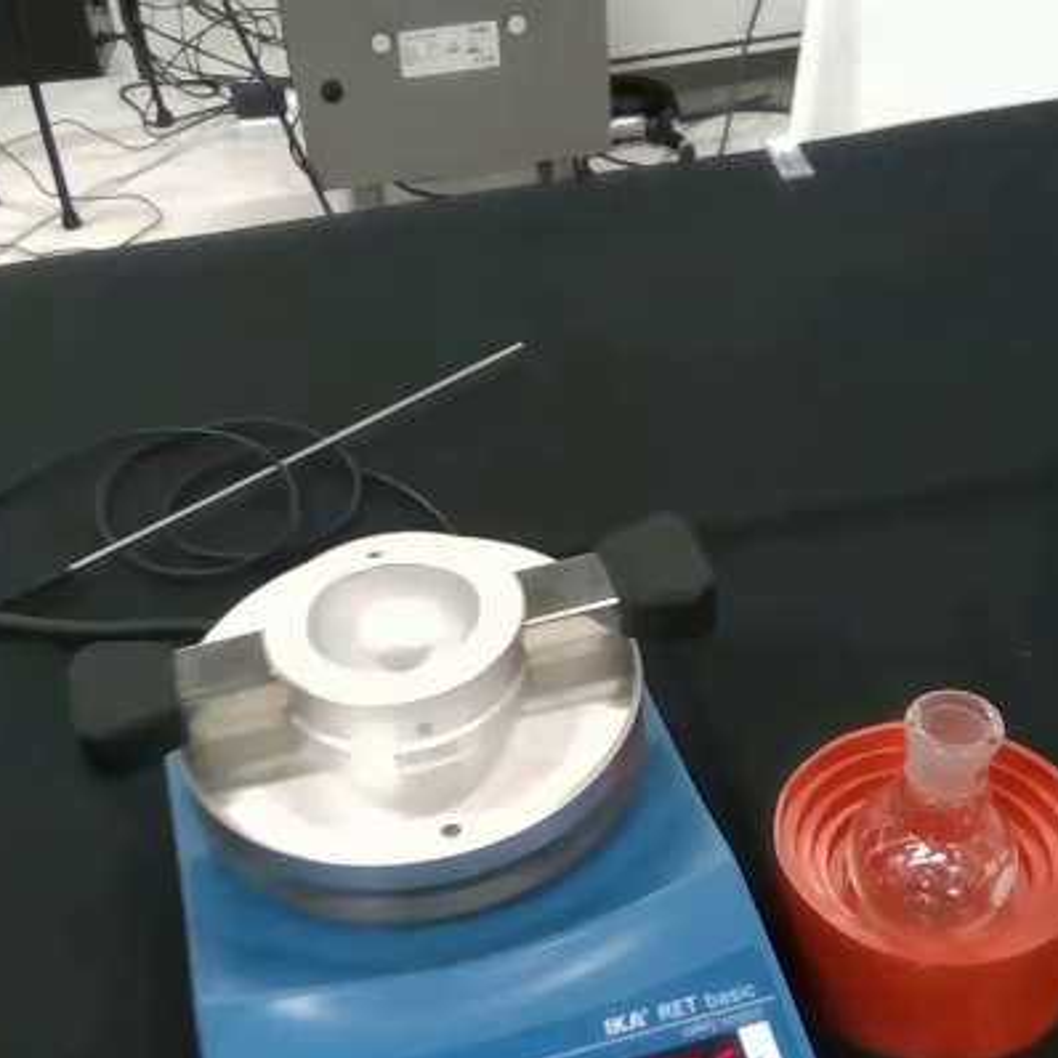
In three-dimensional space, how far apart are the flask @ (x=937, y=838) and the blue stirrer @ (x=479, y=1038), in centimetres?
14.4 centimetres
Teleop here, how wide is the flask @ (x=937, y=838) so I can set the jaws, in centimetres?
4.1 centimetres
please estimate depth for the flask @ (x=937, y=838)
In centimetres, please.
46.9 centimetres
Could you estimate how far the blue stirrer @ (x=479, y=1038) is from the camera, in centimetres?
43.8 centimetres
